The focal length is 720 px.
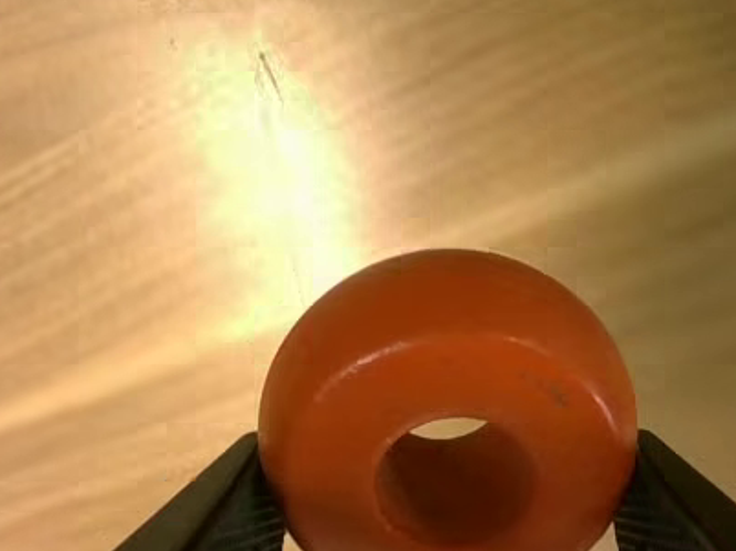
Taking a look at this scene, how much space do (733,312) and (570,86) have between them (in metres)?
0.106

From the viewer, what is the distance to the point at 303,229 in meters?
0.236

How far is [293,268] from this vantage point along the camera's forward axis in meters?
0.243

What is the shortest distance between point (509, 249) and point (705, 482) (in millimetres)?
171

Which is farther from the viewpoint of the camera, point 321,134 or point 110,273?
point 110,273

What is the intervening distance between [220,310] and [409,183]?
3.11 inches

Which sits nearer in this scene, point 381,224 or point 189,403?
point 381,224

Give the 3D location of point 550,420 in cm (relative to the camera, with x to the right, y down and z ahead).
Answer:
(1.9, 1.5, 7.6)

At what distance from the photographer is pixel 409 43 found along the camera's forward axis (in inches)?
8.08

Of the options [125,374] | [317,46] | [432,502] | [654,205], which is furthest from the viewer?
[125,374]

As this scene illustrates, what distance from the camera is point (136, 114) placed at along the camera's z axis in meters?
0.219

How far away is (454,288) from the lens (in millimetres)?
77

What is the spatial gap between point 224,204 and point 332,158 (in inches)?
1.50

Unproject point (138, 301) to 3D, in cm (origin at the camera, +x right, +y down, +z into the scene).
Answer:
(-7.7, 0.8, 25.1)

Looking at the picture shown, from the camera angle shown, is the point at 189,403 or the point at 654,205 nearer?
the point at 654,205

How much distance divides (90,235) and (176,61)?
2.60 inches

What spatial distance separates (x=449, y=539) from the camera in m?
0.086

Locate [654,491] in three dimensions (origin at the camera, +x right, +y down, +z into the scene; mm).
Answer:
(29, 22, 73)

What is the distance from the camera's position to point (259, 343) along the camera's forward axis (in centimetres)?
25.8

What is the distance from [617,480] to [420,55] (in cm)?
15.5

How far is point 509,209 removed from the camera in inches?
9.05

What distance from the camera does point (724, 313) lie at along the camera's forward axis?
0.247m

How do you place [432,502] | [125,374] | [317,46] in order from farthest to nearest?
[125,374]
[317,46]
[432,502]
